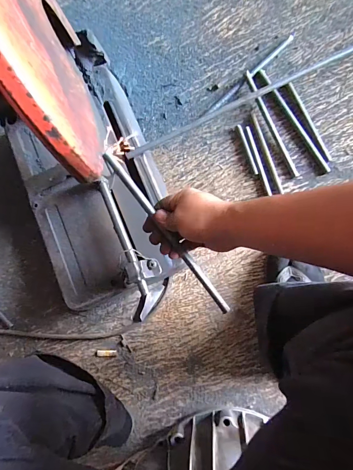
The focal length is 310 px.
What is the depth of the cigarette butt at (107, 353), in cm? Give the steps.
Endpoints: (95, 353), (117, 353)
Actual size ~ 4.4 cm
Apparent size = 117 - 95 = 22 px
Depth = focal length * actual size / apparent size = 310 * 4.4 / 22 = 62.0 cm
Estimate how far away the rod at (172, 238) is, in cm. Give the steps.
Endpoints: (104, 152), (229, 312)
Actual size ~ 27.4 cm
Apparent size = sqrt((229 - 104)**2 + (312 - 152)**2) = 203 px
Depth = focal length * actual size / apparent size = 310 * 27.4 / 203 = 41.8 cm
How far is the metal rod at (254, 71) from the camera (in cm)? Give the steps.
Endpoints: (206, 115), (293, 33)
Actual size ~ 25.2 cm
Apparent size = sqrt((293 - 206)**2 + (115 - 33)**2) = 120 px
Depth = focal length * actual size / apparent size = 310 * 25.2 / 120 = 65.1 cm
